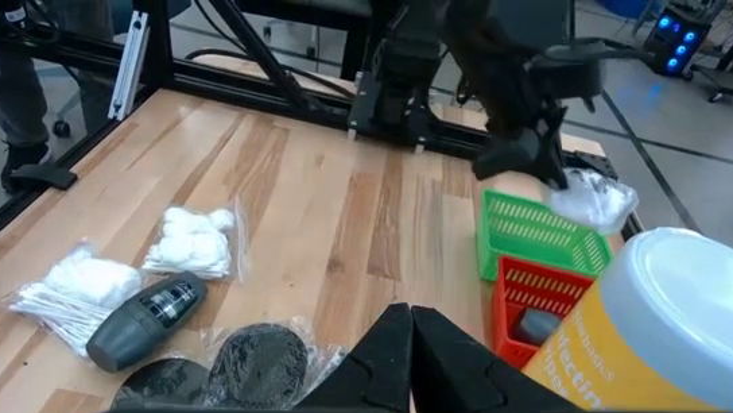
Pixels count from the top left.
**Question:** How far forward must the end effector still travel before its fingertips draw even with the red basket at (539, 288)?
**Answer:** Looking down the gripper's axis, the fingertips are behind the red basket by 33 cm.

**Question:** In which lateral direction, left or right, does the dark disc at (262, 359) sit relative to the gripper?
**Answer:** For alignment with the dark disc at (262, 359), the direction of travel is left.

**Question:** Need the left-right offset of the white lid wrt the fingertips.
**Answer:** Lining my fingers up with the white lid takes a sideways move of 16 cm right.

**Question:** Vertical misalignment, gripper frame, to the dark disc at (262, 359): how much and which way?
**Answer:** Seen from the wrist camera, the dark disc at (262, 359) sits off the gripper axis vertically, at 16 cm down.

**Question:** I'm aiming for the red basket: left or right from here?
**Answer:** The red basket is positioned to the gripper's right.

